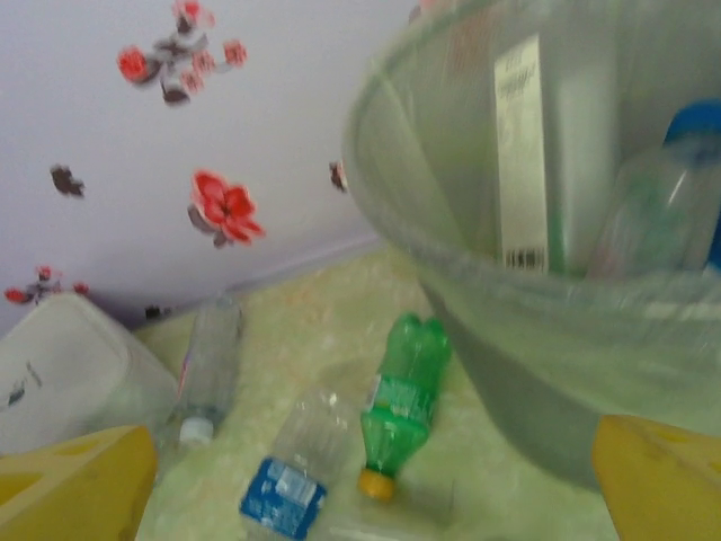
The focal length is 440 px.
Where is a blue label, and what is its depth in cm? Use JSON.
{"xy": [284, 500], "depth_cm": 34.5}
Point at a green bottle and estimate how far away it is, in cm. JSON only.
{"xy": [397, 419], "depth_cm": 36.2}
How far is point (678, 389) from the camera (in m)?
0.137
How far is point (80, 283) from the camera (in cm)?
60.8
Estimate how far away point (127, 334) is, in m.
0.550
